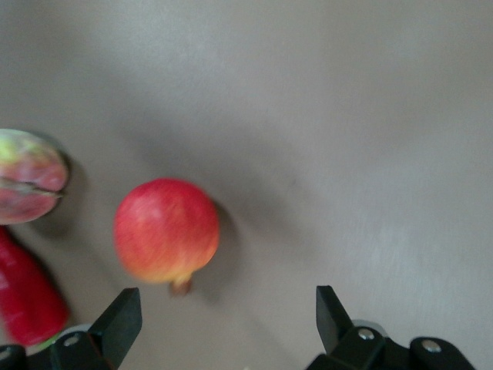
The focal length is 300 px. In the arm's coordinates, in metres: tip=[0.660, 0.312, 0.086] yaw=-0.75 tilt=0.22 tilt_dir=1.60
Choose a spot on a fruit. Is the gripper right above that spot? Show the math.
Fruit: at (166, 229)
Spot straight below the gripper: (251, 260)
Offset right in the image ~ -0.047 m
Offset up in the image ~ 0.033 m
Image right, in the arm's axes = (cos(yaw), sin(yaw)) = (cos(-0.75), sin(-0.75)) = (0.732, -0.682)
Image up, in the arm's axes = (-sin(yaw), cos(yaw)) = (0.682, 0.732)
Move = offset right * image right + offset up * image up = -0.047 * (0.732, -0.682) + 0.033 * (0.682, 0.732) = (-0.012, 0.056) m
New position = tip + move = (0.660, 0.312) + (-0.012, 0.056) = (0.648, 0.368) m
Distance to move = sqrt((-0.012)**2 + 0.056**2) = 0.057 m
Lined up (within 0.02 m)? 0.057 >= 0.02, so no
